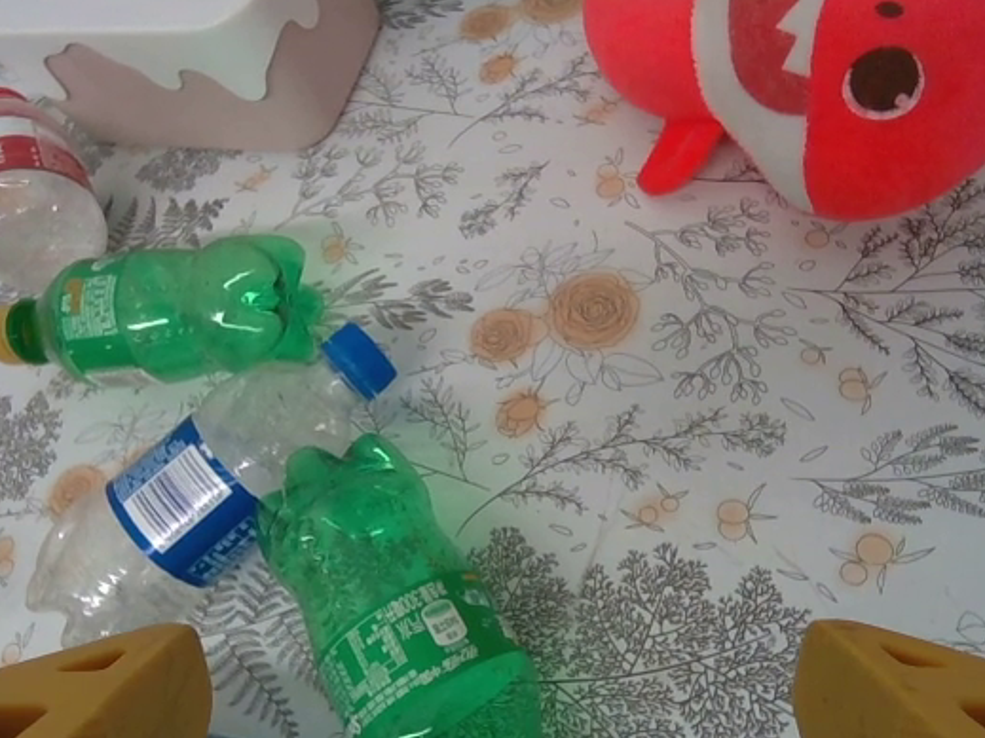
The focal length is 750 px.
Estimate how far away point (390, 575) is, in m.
0.235
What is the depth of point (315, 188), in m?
0.395
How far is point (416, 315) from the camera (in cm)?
34.5
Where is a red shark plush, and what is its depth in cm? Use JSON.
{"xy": [837, 67], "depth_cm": 25.0}
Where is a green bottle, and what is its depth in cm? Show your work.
Position in the image: (410, 645)
Opposite edges: (325, 686), (492, 609)
Span in the image = √((492 − 325)² + (686 − 609)²) = 184 px
Real span ≈ 5.6 cm
Depth = focal length × real span ÷ span in the image = 750 × 5.6 ÷ 184 = 22.8 cm
